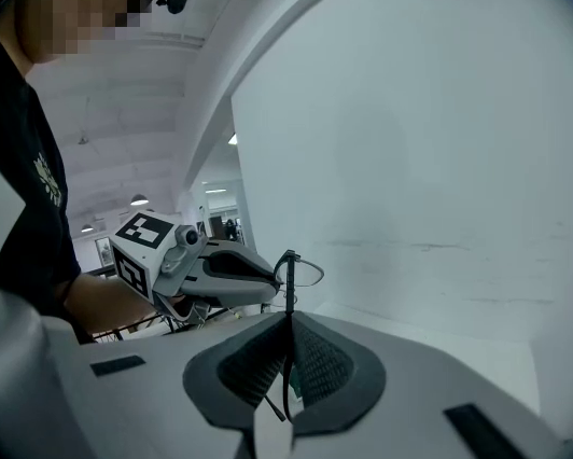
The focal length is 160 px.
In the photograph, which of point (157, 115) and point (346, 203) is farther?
point (157, 115)

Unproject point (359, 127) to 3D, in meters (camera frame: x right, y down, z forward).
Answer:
(0.231, -0.327, 0.447)

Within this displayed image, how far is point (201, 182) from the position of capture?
4115mm

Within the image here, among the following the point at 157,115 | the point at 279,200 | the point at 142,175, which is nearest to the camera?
the point at 279,200

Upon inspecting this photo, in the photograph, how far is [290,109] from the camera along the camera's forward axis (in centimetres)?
63.7

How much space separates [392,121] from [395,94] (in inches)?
3.31

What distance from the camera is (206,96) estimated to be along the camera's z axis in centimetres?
126.4

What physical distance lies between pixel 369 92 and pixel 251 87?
0.771 metres

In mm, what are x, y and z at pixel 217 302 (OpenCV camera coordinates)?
(-81, 85, 173)

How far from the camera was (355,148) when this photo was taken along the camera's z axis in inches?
18.71

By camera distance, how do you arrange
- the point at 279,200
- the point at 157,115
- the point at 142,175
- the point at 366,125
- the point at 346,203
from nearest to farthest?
the point at 366,125 < the point at 346,203 < the point at 279,200 < the point at 157,115 < the point at 142,175

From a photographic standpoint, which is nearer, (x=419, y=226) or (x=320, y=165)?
(x=419, y=226)

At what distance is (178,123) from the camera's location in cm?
270.8

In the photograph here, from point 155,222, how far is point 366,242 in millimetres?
564

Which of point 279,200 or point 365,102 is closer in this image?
point 365,102

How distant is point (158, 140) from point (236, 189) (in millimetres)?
2503

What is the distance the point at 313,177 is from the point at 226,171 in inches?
174.27

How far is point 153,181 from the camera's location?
15.537 ft

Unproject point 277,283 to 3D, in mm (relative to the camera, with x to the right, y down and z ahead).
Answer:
(-11, 65, 187)

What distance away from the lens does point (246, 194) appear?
109.0 cm

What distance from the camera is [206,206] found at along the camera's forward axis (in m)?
4.183

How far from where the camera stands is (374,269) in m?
0.518

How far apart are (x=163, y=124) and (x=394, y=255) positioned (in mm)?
4576
